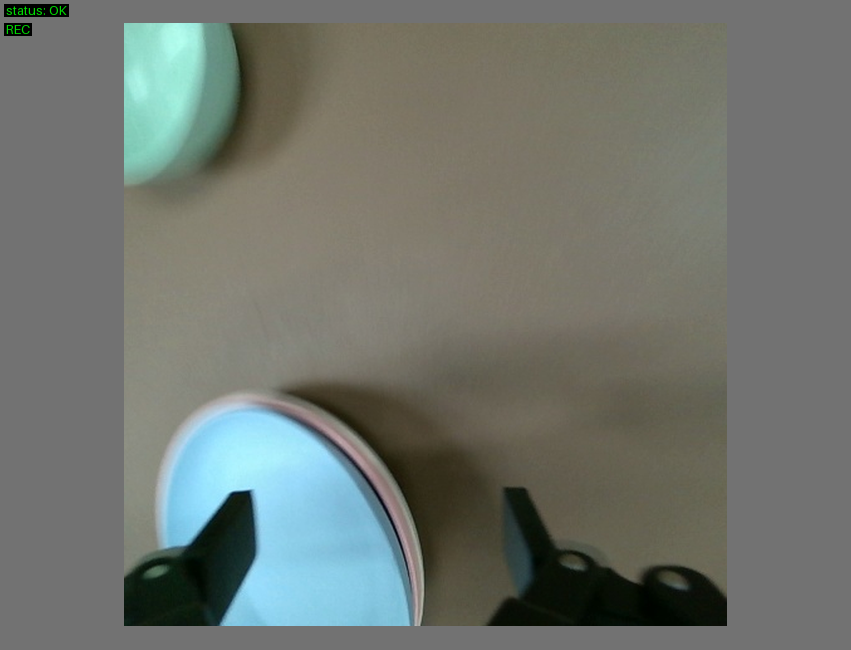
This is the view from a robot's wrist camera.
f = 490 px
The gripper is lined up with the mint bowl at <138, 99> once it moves 176mm to the left and 196mm up.
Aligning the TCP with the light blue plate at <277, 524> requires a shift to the left.
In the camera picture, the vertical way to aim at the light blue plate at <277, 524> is down.
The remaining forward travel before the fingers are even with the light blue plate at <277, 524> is 114mm.
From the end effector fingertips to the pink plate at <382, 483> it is 98mm.
